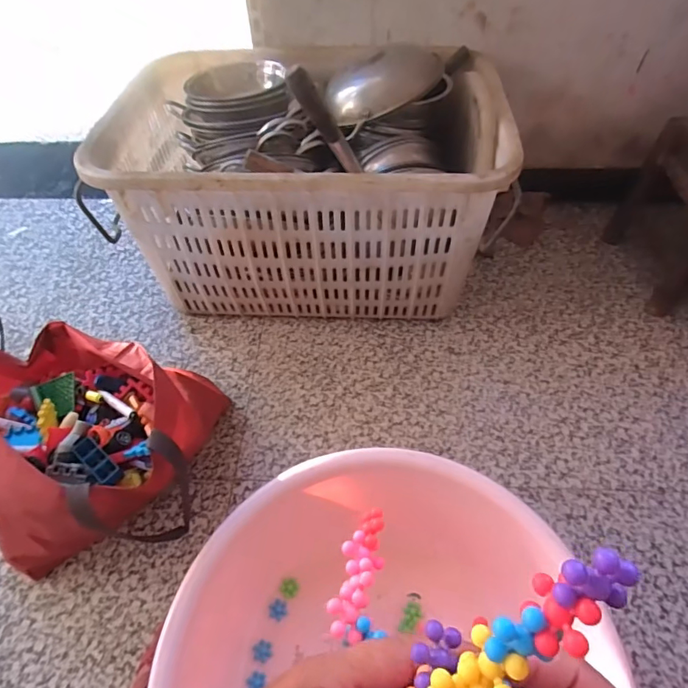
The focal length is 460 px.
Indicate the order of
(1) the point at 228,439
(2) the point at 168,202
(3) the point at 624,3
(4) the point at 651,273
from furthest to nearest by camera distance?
(4) the point at 651,273, (3) the point at 624,3, (1) the point at 228,439, (2) the point at 168,202

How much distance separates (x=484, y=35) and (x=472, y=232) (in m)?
0.499

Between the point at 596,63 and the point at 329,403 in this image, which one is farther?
the point at 596,63

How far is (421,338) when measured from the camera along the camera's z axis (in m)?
0.968

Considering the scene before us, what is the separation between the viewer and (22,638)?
657 millimetres

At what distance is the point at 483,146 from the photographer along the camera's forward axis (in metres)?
0.784

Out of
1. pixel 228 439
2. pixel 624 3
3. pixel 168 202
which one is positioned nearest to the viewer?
pixel 168 202

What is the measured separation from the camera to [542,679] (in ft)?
0.571

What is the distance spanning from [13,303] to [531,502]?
3.801ft

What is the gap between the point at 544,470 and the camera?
0.785m

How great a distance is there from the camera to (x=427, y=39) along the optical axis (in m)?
0.969

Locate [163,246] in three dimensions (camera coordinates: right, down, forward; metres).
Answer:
(-0.329, -0.178, 0.847)

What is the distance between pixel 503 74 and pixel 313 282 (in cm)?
65.5

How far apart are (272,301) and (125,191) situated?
0.327 metres

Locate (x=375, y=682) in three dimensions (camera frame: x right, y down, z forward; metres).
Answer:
(0.013, 0.135, 0.186)

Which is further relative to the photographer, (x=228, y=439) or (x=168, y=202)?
(x=228, y=439)

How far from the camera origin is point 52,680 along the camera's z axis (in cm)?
62.7

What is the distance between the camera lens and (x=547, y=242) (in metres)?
1.149

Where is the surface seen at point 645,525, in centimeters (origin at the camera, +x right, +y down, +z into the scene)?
(47.3, 28.5, 72.9)

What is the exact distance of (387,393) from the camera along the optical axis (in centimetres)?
88.7

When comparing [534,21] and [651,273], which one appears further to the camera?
[651,273]

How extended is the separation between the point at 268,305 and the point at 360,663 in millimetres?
814

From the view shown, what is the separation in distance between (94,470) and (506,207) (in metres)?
1.110
